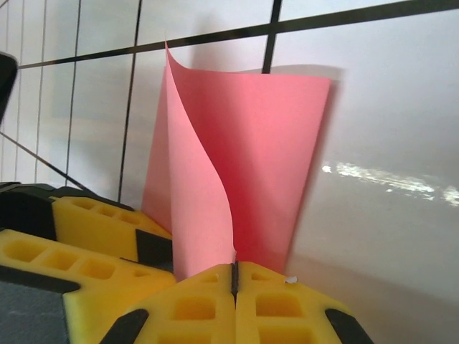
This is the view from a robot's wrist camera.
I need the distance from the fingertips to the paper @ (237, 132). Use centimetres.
roughly 5.3 cm

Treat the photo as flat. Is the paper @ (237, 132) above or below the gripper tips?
above

